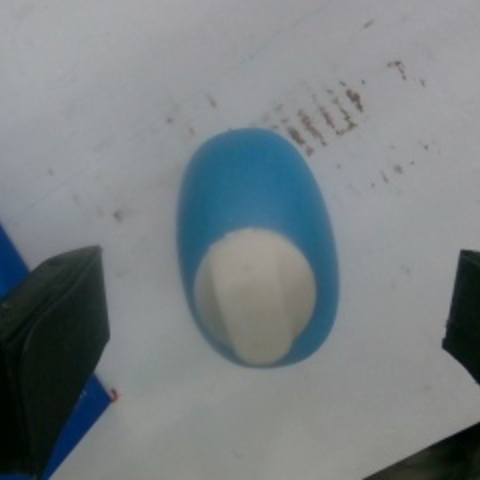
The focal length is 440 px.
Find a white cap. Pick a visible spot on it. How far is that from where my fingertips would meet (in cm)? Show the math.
Where the fingertips would meet: pixel (269, 269), depth ≈ 11.4 cm
White cap: pixel (255, 283), depth ≈ 10.9 cm
Ahead = object depth − fingertip depth = 10.9 − 11.4 = -0.5 cm
Right of the fingertips ≈ -0.4 cm
Down from the fingertips ≈ 0.3 cm
Straight-line distance = √(ahead² + right² + down²) = √((-0.5)² + (-0.4)² + 0.3²) = 0.7 cm
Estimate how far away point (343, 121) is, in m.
0.288
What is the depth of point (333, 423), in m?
0.313
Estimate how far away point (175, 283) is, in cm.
31.1
